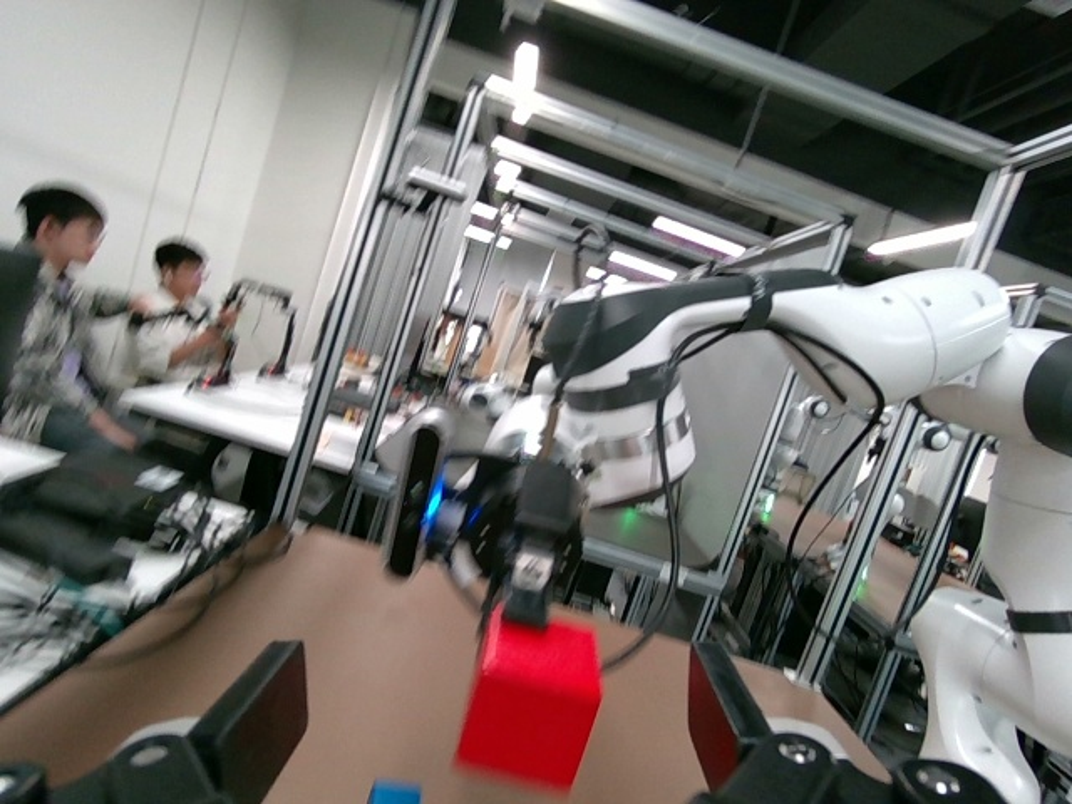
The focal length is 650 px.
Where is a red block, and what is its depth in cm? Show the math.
Position in the image: (538, 687)
Edges: (475, 682), (594, 716)
Apparent size = sqrt((594 - 475)**2 + (716 - 682)**2) = 124 px
True size ~ 6.9 cm
Distance from the camera = focal length * true size / apparent size = 650 * 6.9 / 124 = 36.2 cm
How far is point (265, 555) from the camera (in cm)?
116.9
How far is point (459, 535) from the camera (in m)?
0.468
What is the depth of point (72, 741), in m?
0.643
